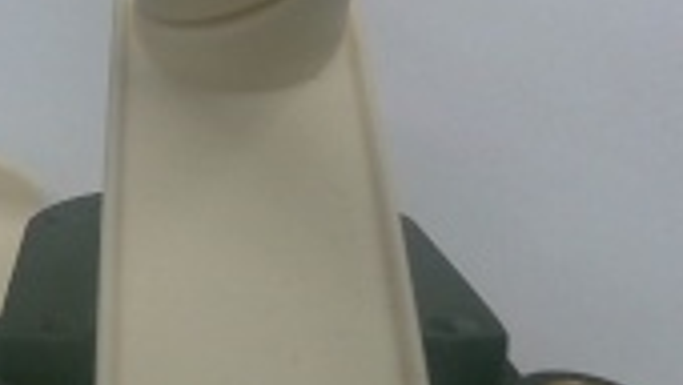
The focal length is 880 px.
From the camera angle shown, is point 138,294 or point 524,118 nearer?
point 138,294

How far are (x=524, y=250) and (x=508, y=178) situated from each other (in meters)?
0.03

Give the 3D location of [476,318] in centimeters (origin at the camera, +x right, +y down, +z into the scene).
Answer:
(1.2, 1.2, 8.8)

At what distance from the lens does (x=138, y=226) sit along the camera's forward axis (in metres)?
0.08

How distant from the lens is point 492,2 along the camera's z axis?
304mm

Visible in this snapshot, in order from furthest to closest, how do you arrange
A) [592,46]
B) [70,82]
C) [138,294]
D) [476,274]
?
[592,46] > [70,82] > [476,274] > [138,294]

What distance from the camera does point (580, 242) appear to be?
232mm

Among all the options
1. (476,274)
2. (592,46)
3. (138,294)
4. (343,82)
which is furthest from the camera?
(592,46)

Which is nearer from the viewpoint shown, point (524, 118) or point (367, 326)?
point (367, 326)

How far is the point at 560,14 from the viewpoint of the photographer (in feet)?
1.00

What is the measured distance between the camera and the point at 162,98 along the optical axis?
0.308 ft

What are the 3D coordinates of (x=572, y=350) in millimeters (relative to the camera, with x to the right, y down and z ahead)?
(50, 36, 207)

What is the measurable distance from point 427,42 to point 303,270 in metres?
0.21

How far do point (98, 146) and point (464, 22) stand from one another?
4.98 inches

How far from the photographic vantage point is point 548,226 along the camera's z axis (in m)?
0.23

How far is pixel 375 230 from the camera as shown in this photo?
0.09m

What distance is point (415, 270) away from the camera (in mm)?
95

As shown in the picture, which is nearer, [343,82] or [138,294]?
[138,294]

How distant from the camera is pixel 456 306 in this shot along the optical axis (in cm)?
8.9

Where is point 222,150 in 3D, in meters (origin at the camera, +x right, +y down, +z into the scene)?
(-0.012, -0.004, 0.091)

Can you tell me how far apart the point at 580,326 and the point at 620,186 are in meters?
0.05

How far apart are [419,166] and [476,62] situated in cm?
5.2

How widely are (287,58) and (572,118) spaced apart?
0.18 meters
